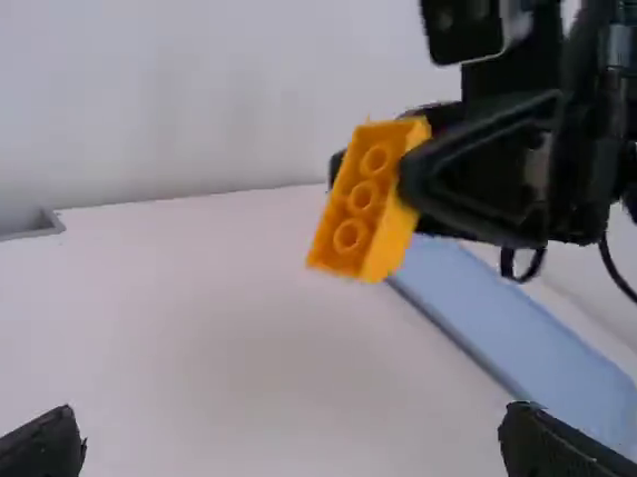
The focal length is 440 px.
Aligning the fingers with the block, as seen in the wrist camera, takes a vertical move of 2 cm up.
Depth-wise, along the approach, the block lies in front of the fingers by 9 cm.
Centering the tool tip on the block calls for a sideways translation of 3 cm to the right.
